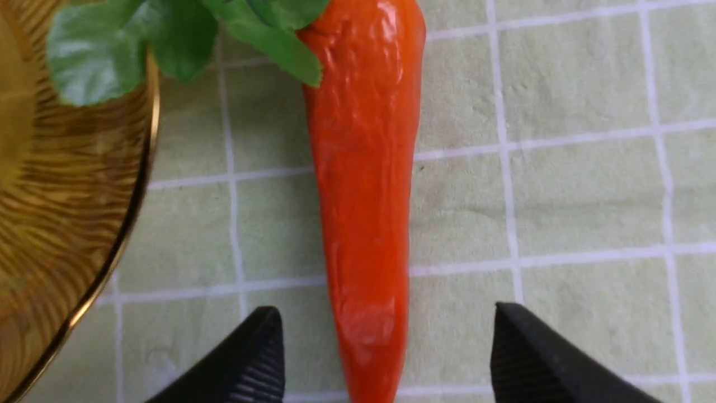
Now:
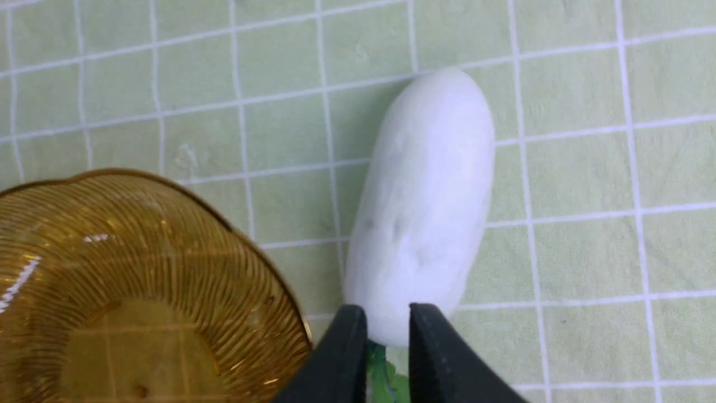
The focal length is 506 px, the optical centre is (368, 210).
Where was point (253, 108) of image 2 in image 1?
out of view
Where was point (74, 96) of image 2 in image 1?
out of view
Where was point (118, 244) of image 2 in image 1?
out of view
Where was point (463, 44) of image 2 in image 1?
out of view
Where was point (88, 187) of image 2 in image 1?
out of view
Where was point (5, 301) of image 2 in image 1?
out of view
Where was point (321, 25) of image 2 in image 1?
out of view
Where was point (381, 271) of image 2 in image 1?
out of view
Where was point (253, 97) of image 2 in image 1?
out of view
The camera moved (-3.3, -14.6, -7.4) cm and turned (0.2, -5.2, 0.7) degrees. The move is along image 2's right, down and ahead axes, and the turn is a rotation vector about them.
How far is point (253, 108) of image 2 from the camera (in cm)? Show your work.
Match in image 1: out of view, so can't triangulate
Depth ~ 26.0 cm
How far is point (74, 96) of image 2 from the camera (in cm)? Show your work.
Match in image 1: out of view, so can't triangulate
Depth ~ 27.9 cm
